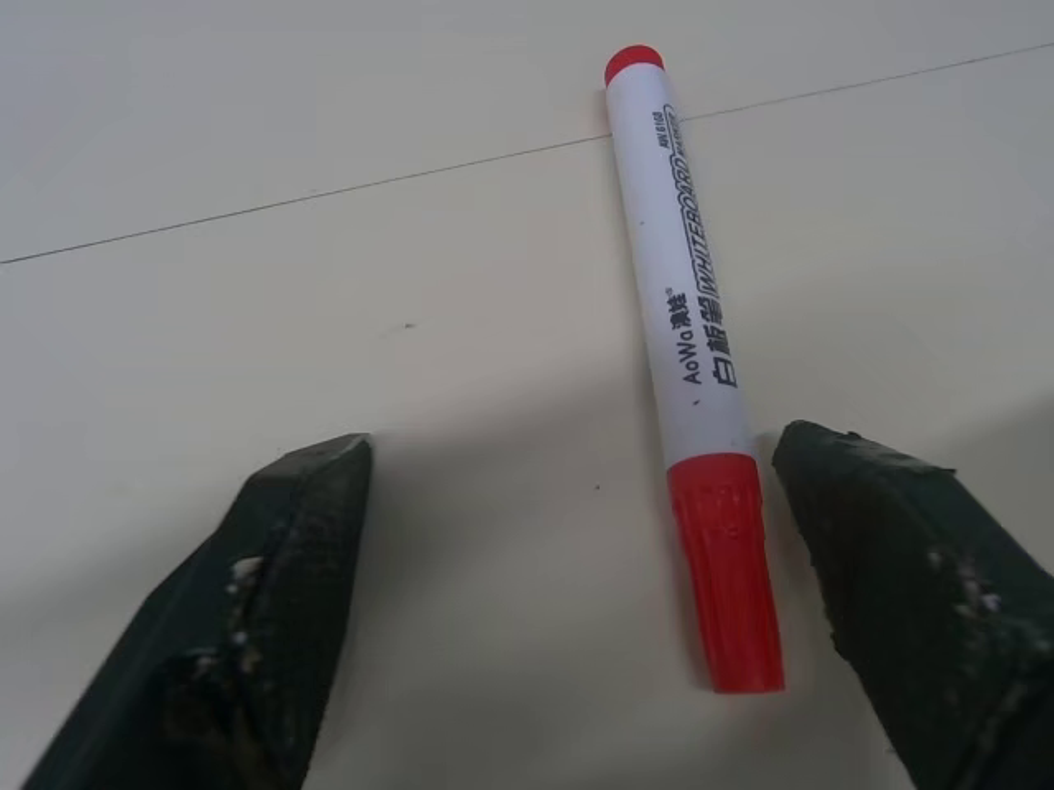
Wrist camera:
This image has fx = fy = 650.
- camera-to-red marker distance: 10 cm.
